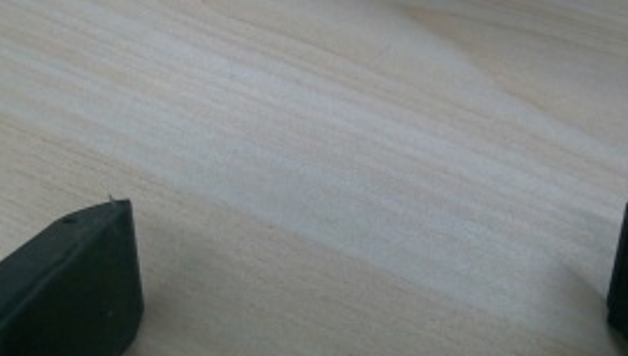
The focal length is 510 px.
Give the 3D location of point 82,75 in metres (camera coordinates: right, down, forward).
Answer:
(-0.058, -0.026, 0.128)

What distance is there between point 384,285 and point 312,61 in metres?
0.059

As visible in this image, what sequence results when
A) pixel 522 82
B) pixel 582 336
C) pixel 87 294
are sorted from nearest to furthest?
1. pixel 87 294
2. pixel 582 336
3. pixel 522 82

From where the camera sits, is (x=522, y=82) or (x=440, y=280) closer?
(x=440, y=280)

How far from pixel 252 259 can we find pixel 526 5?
9.9 centimetres

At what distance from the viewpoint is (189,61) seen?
0.129m

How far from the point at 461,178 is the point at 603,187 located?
0.031m

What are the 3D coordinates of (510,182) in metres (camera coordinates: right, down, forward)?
(0.043, 0.001, 0.110)

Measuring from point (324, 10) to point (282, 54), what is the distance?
0.019 meters

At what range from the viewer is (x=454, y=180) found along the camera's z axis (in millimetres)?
111

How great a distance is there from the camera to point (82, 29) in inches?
5.34

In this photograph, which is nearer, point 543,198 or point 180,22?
point 543,198

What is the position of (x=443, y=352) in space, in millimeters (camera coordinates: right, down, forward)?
(25, 33, 95)

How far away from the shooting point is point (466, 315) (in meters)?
0.098

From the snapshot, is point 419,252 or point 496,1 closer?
point 419,252

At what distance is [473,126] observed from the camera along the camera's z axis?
11.7cm

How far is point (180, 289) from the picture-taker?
102mm

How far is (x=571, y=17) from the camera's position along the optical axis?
0.132 metres

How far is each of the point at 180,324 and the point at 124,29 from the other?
0.264ft

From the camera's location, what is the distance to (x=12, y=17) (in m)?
0.138

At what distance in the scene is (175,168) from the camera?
11.5 centimetres

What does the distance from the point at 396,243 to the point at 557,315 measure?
0.034 meters

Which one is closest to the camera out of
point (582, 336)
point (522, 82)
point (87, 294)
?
point (87, 294)
